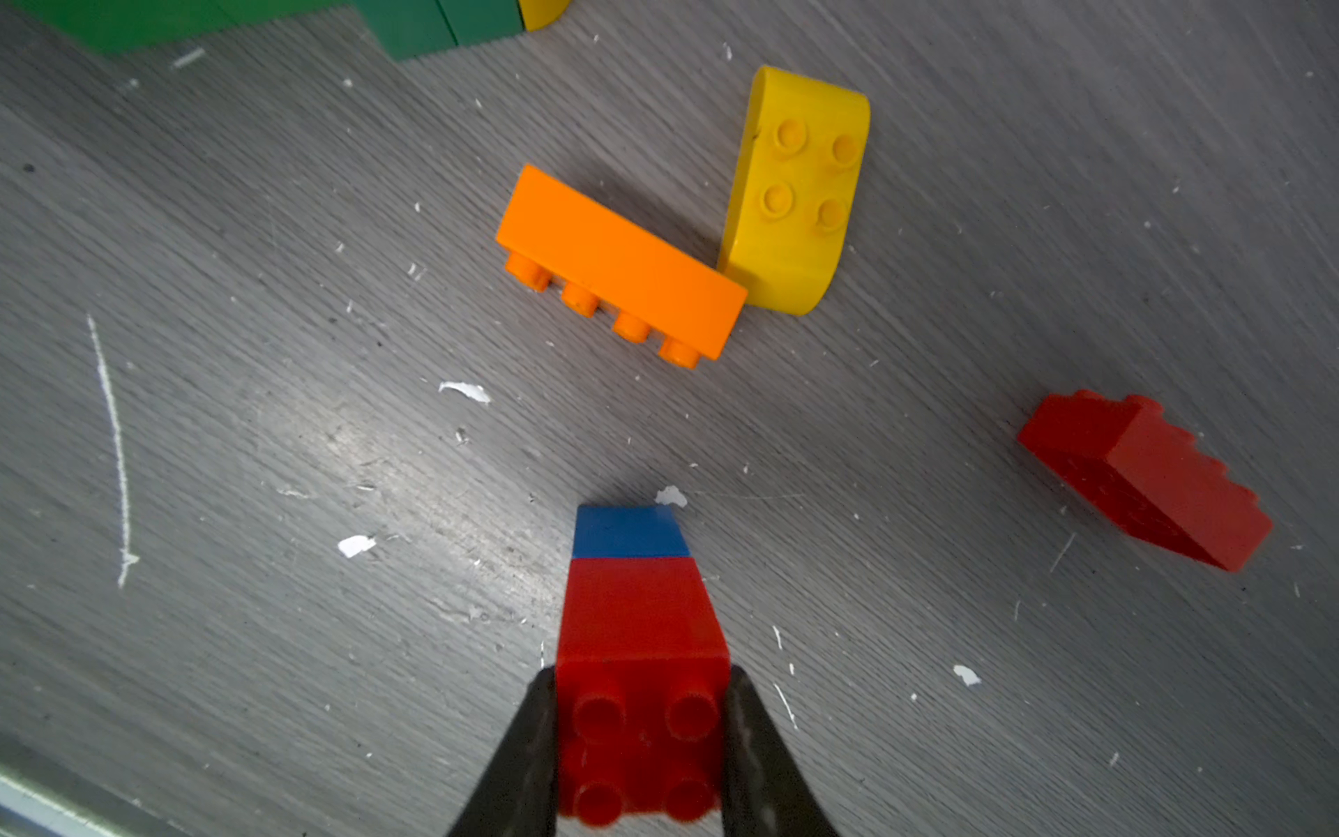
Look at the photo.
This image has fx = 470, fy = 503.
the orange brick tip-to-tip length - 2.4 inches.
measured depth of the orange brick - 4.5 inches.
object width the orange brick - 0.9 inches.
